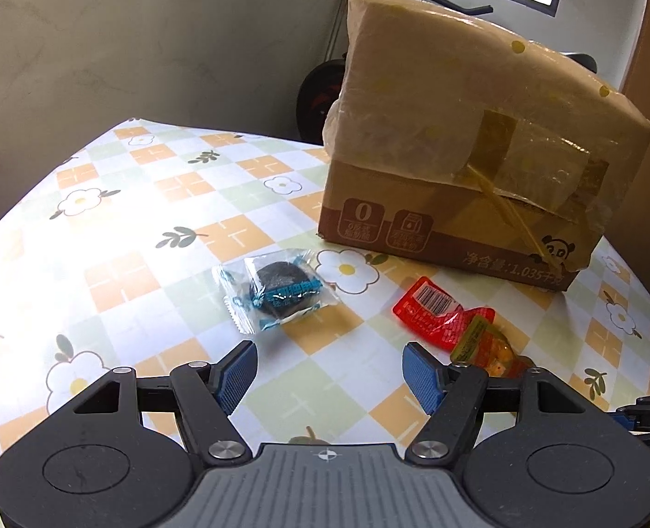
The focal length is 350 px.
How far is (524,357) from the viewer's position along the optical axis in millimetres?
247

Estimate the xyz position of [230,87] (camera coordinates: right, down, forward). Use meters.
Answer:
(-0.358, -0.668, 1.157)

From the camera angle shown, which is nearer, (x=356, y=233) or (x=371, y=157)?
(x=371, y=157)

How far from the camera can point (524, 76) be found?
194mm

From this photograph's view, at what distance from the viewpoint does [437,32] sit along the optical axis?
0.623 ft

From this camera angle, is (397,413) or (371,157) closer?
(397,413)

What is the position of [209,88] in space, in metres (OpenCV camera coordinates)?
(-0.419, -0.635, 1.091)

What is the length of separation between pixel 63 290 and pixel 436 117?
32.3 cm

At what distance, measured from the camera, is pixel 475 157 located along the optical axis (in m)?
0.247

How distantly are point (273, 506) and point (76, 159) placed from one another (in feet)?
1.684

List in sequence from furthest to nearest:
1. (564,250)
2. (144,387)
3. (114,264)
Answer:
(564,250), (114,264), (144,387)

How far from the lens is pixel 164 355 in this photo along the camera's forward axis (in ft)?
0.678

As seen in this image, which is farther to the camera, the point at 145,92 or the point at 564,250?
the point at 145,92

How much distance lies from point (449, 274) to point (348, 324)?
12.8 cm

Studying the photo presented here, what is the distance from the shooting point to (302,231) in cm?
33.3

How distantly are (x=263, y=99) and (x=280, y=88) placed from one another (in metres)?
0.097

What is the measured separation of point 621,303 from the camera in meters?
0.341

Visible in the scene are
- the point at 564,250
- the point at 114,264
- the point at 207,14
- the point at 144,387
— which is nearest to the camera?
the point at 144,387

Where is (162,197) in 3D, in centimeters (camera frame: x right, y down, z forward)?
(-17.4, -7.1, 33.9)

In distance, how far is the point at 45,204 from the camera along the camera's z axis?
0.295 meters

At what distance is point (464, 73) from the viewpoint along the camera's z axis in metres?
0.206

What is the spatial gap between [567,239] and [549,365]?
127 millimetres

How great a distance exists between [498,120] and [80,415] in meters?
0.290
